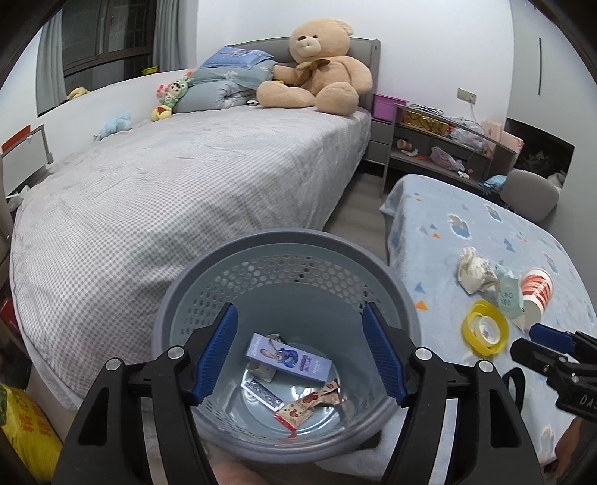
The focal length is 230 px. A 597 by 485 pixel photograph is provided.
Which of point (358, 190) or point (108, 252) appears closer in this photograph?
point (108, 252)

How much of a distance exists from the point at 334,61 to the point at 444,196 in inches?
50.98

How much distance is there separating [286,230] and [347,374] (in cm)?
26.9

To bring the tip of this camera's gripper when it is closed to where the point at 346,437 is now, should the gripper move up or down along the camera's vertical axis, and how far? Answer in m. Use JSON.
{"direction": "down", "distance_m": 0.095}

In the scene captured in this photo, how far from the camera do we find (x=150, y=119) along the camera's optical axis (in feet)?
3.871

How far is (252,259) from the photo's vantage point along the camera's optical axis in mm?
307

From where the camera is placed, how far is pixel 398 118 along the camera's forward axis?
4.096 ft

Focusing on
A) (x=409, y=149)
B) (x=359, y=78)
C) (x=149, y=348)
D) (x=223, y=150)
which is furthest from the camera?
(x=409, y=149)

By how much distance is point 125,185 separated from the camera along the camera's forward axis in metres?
0.313

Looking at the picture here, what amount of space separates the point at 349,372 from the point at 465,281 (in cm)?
23.9

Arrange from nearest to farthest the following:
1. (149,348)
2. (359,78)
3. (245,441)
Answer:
(245,441)
(149,348)
(359,78)

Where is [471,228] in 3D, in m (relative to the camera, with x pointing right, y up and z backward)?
(0.365, 0.056, -0.387)

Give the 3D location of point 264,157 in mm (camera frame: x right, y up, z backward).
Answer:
(-72, 197, -434)

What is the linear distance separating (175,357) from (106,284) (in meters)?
0.199

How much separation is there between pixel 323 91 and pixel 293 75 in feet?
1.983

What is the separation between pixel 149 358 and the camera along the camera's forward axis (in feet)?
0.755

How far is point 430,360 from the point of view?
0.068 metres

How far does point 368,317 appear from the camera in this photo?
0.108 meters

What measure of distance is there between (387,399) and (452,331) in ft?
0.445

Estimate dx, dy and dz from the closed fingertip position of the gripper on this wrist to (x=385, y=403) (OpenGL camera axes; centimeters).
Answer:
(6.6, -8.0, -1.1)

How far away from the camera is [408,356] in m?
0.075

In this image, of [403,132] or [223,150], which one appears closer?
[223,150]

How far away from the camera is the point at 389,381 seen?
0.073m

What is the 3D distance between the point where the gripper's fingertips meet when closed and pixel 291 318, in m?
0.269

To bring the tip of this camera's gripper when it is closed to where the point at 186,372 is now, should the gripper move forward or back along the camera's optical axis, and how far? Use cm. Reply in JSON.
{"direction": "back", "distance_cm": 6.4}

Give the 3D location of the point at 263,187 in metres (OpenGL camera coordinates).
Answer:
(-0.067, 0.124, -0.410)

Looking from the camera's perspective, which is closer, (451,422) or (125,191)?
(451,422)
